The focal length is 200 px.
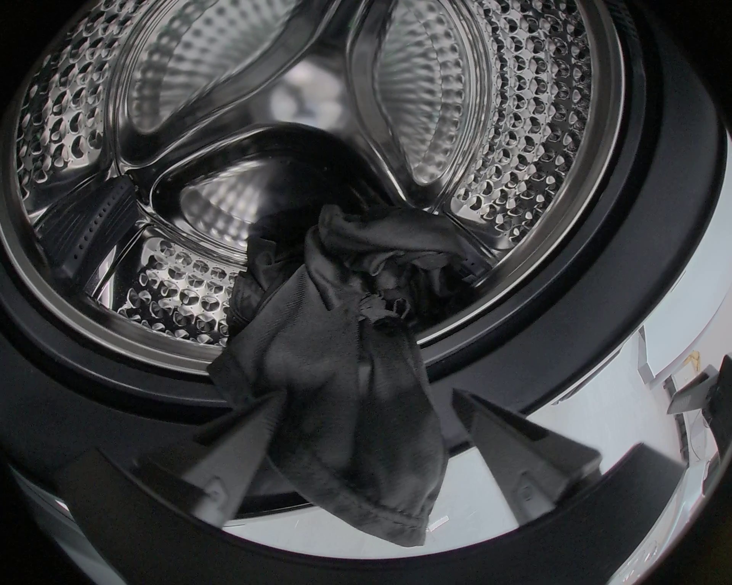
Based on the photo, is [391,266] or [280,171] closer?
[391,266]

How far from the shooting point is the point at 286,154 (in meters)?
0.187

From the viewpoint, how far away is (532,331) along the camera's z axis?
10.6 cm

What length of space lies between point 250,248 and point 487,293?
0.900ft

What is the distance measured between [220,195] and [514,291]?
0.325 metres

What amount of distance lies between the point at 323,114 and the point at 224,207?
6.58 inches

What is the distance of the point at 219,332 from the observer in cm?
19.4

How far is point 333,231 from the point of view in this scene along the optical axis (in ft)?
0.477

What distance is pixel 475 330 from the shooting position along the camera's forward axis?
4.93 inches

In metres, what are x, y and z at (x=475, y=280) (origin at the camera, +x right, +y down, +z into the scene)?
(0.096, -0.010, 0.160)

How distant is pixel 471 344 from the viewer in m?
0.123

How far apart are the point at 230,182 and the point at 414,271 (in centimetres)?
23.7

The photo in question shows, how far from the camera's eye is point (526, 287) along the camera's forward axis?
0.381 feet

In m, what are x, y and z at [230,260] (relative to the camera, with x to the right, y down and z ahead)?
(-0.189, -0.044, 0.244)

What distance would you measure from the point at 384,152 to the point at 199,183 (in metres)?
0.235

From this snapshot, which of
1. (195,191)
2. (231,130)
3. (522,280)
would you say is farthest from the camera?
(195,191)

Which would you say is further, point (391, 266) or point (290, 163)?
point (290, 163)

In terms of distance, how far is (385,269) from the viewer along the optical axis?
0.513ft

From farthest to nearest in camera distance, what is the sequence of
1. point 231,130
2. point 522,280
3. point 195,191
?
point 195,191 → point 231,130 → point 522,280

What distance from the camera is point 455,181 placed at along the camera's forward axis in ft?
0.898

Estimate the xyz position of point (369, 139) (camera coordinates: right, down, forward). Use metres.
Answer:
(0.004, -0.181, 0.199)

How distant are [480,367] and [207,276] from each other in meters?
0.301
